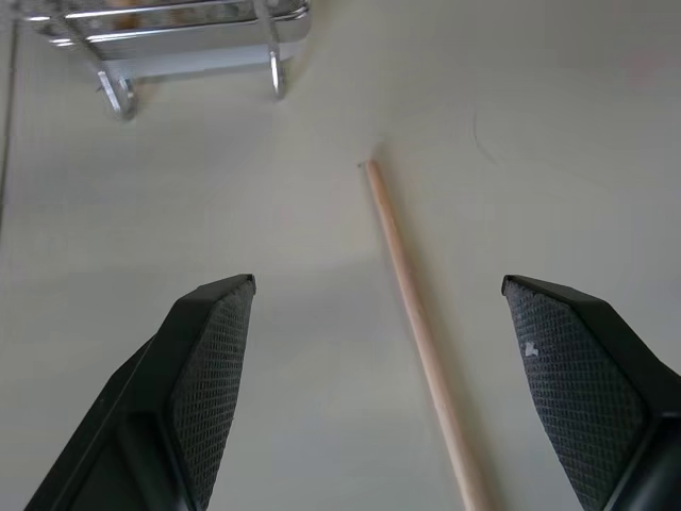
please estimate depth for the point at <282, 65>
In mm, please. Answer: approximately 157 mm
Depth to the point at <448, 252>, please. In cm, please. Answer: approximately 14.4 cm
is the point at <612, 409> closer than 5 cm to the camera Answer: no
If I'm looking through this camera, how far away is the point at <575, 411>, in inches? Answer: approximately 2.9 in
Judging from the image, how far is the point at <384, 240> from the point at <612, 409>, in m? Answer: approximately 0.090 m
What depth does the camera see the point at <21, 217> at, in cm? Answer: approximately 14.8 cm
